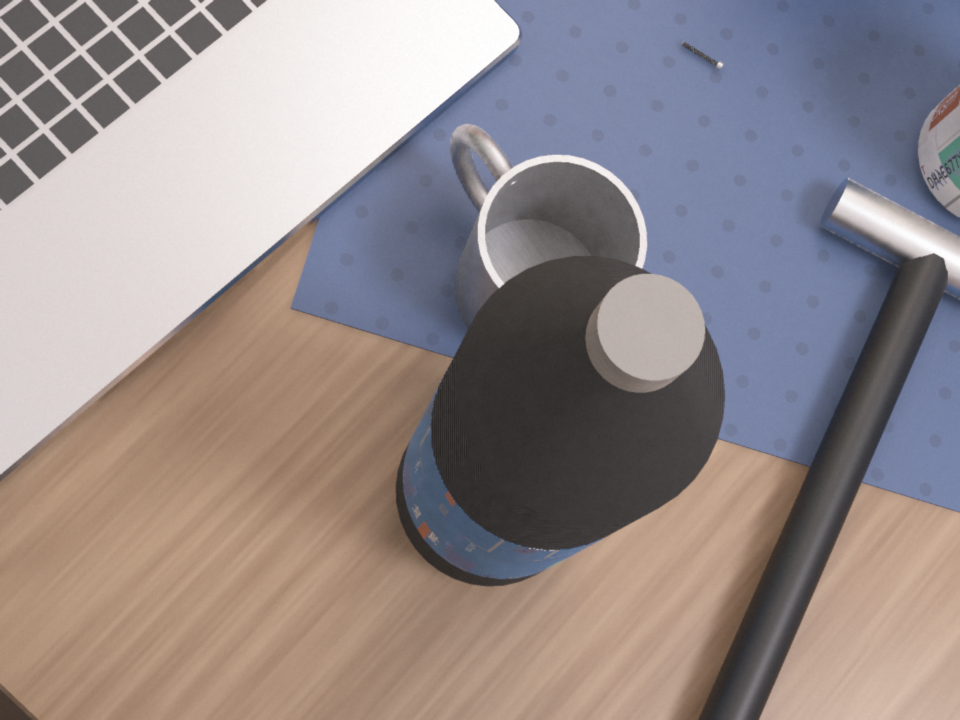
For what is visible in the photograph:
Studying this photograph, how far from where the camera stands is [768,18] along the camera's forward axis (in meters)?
0.795

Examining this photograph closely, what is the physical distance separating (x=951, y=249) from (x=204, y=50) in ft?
1.220

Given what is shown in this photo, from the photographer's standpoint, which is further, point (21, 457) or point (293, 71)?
point (293, 71)

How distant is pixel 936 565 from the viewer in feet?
2.435

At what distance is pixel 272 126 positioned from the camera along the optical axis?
2.403 feet

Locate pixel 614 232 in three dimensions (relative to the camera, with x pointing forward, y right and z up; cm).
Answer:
(70.4, 6.1, 5.8)

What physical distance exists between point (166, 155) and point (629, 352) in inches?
14.52

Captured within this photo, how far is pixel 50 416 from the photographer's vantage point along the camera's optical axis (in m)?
0.688

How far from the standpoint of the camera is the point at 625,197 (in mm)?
672

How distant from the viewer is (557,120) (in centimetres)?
76.6

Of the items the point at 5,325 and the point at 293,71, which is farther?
the point at 293,71

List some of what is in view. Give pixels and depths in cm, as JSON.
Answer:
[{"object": "bottle", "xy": [560, 420], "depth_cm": 45.6}]

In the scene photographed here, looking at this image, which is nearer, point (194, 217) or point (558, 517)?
point (558, 517)

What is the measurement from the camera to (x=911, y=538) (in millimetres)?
744

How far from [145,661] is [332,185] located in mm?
234

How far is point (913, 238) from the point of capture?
74.9 centimetres

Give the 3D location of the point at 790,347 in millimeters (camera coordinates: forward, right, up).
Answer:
(755, 152, 6)

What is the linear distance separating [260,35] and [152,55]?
0.171 feet
